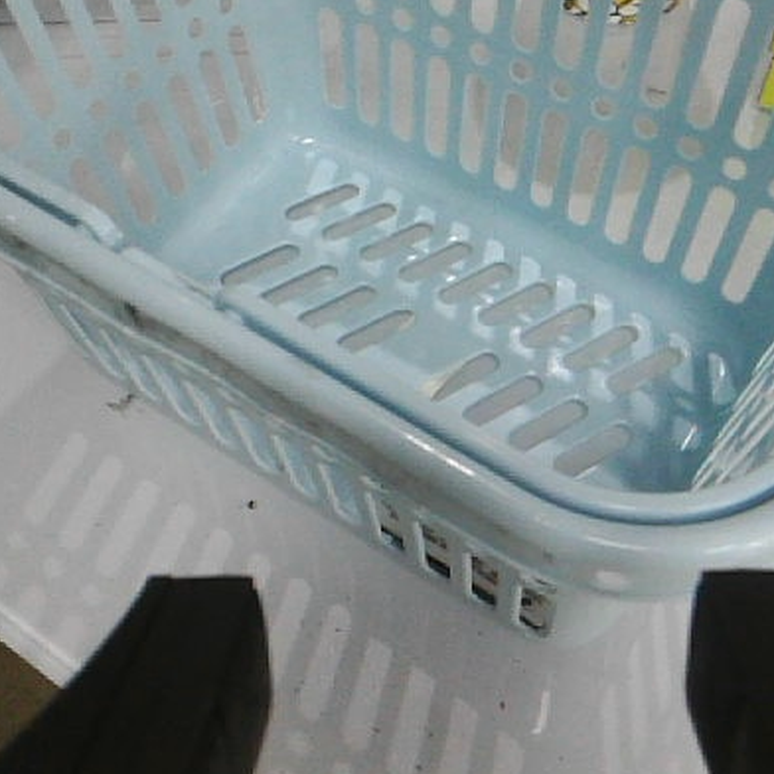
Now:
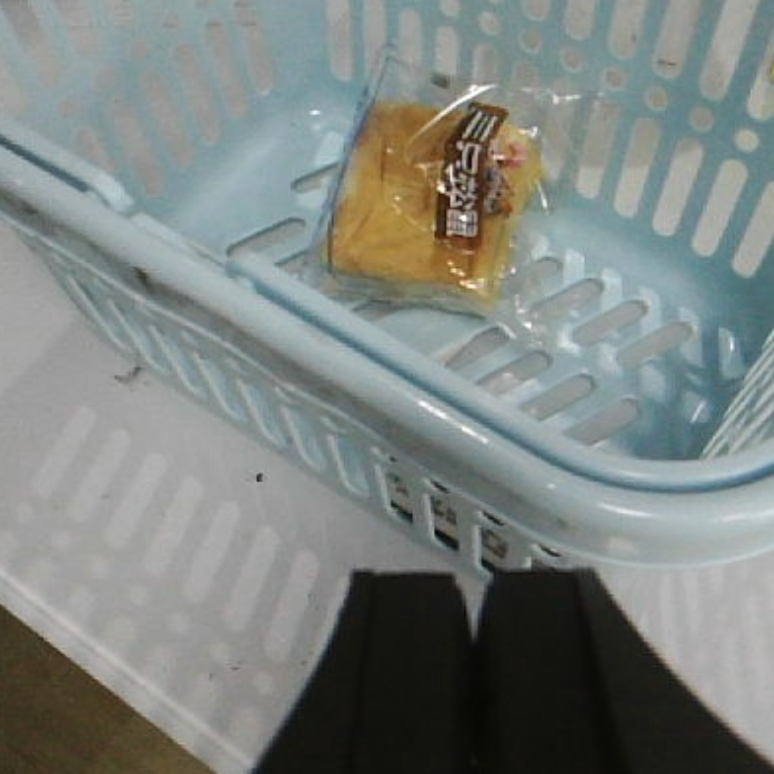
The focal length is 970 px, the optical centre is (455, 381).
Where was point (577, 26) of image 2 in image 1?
[566, 56]
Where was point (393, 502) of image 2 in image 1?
[386, 529]
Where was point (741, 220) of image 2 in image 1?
[730, 247]
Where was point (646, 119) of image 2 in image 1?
[635, 148]
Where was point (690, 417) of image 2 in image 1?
[680, 443]
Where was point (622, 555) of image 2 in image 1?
[611, 586]
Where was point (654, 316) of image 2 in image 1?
[645, 342]
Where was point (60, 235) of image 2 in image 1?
[50, 270]
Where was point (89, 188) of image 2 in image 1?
[80, 223]
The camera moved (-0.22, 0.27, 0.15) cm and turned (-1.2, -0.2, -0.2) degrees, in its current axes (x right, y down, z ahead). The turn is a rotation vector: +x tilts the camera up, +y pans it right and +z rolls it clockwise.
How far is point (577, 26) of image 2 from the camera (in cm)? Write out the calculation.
Match in image 1: (566, 56)
Lens distortion: small
Corrected for the turn = (566, 56) rotated by (1.2, 0.2, 0.2) degrees = (571, 34)
Disparity in y = 34 - 26 = 8 px, too small to triangulate
Estimated depth ~ 37.3 cm
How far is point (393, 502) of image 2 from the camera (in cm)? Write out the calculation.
Match in image 1: (386, 529)
Lens distortion: small
Corrected for the turn = (386, 529) rotated by (1.2, 0.2, 0.2) degrees = (389, 508)
Disparity in y = 508 - 502 = 6 px, too small to triangulate
Estimated depth ~ 35.3 cm
